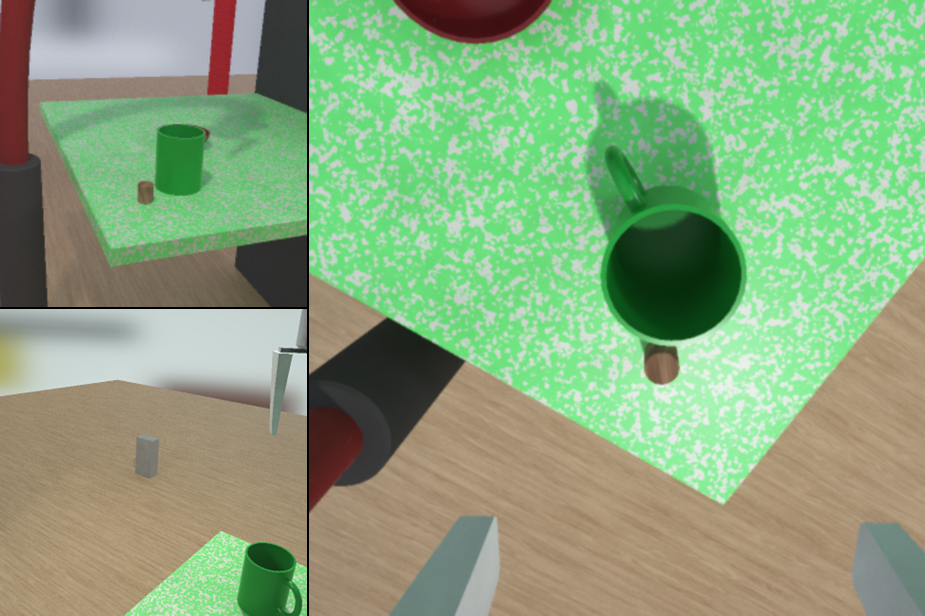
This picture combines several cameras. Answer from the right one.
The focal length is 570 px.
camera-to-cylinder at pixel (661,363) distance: 39.1 centimeters
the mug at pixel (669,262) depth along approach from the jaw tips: 29.4 centimeters
